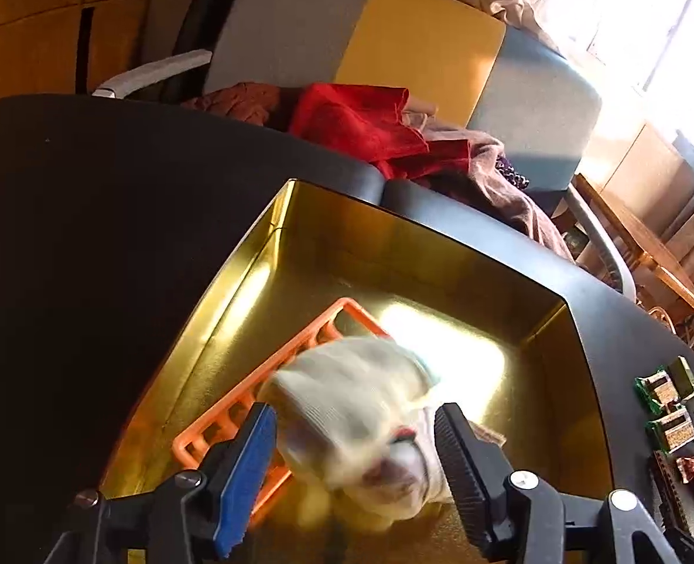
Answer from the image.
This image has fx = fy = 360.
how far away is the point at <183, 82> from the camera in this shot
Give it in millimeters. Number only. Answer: 905
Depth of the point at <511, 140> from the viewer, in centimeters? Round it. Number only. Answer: 89
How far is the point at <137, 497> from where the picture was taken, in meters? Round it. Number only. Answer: 0.07
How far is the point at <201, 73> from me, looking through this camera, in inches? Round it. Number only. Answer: 35
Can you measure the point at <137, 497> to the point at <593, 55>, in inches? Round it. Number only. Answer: 59
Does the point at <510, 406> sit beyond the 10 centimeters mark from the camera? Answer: Yes
